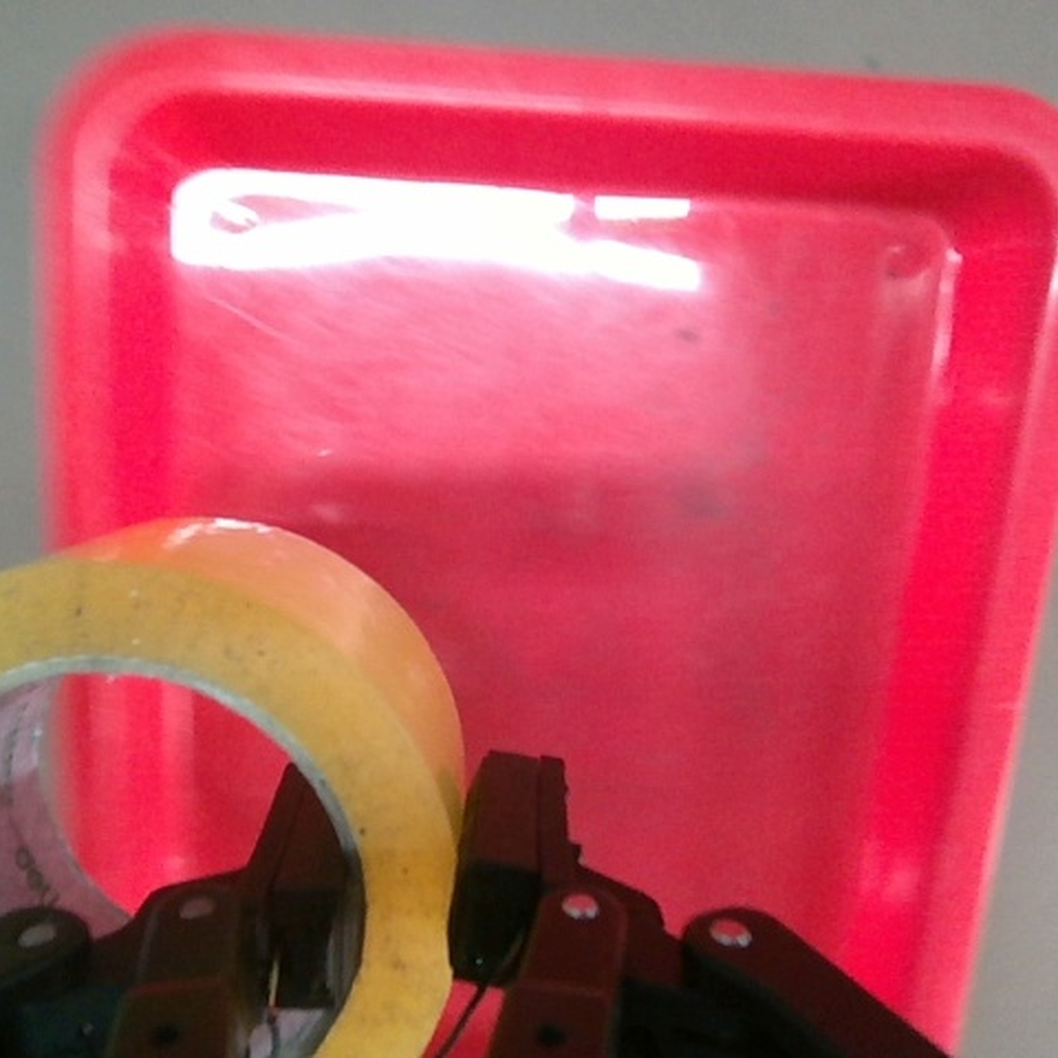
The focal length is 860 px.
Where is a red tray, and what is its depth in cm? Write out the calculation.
Position in the image: (675, 373)
Opposite edges: (48, 389), (1046, 579)
Size in pixels = sqrt((1046 - 48)^2 + (579 - 389)^2) = 1016 px
Actual size ≈ 26.5 cm
Depth = focal length * actual size / size in pixels = 860 * 26.5 / 1016 = 22.4 cm
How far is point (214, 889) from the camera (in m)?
0.100
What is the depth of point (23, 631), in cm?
11.8
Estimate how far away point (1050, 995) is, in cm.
27.8
